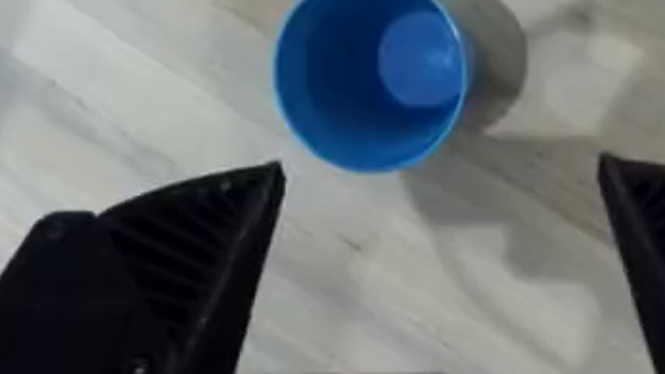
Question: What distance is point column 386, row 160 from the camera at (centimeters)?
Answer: 28.9 cm

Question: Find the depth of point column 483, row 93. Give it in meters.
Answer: 0.349 m

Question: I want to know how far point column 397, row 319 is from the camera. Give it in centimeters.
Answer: 39.3 cm

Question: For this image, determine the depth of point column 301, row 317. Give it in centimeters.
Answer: 41.3 cm

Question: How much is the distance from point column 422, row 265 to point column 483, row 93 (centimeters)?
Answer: 9.9 cm

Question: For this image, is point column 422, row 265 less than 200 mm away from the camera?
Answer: No

